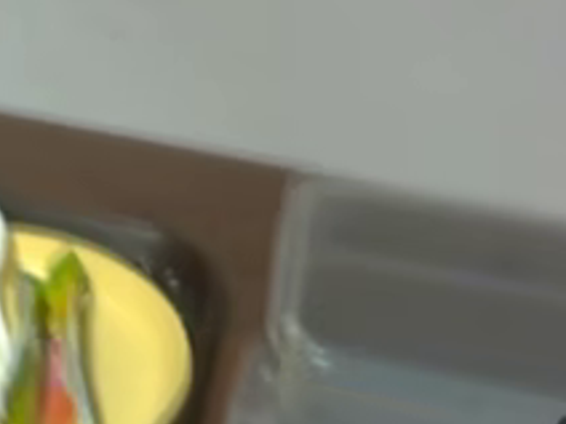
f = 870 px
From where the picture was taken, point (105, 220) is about 49.9 centimeters away.
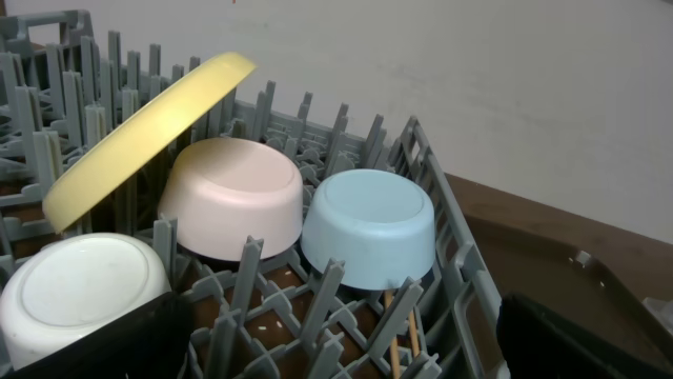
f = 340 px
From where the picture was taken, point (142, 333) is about 7.4 centimeters away.
